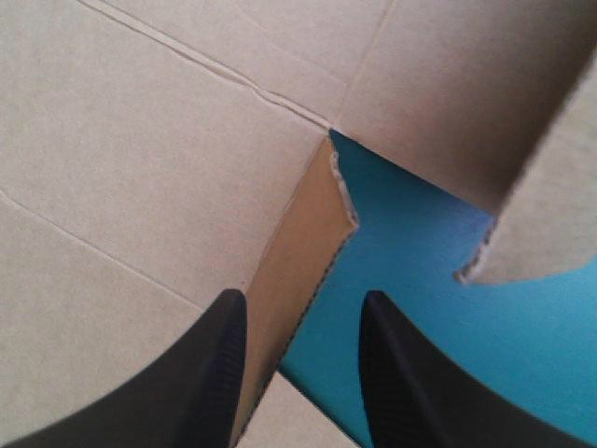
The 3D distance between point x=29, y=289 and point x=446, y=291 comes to 194mm.
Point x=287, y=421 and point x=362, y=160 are 127mm apart.
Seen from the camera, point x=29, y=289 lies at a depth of 226mm.
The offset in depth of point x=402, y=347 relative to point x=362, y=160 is -88mm.
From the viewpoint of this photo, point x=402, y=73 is 166mm away.
